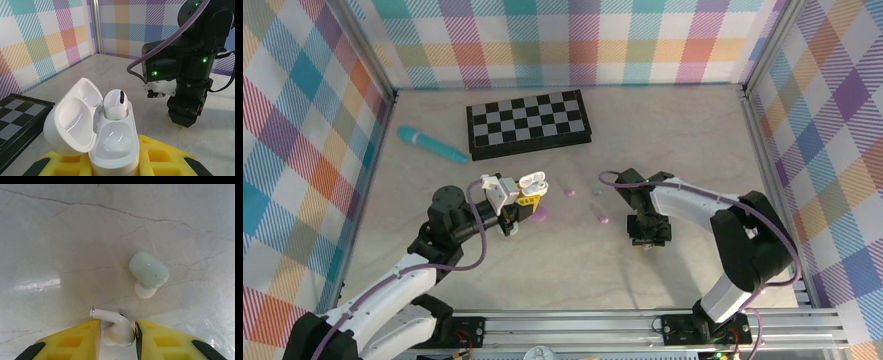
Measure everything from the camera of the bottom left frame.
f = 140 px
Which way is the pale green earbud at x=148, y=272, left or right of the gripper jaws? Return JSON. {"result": "right"}
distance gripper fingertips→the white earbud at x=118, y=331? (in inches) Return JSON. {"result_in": 0.1}
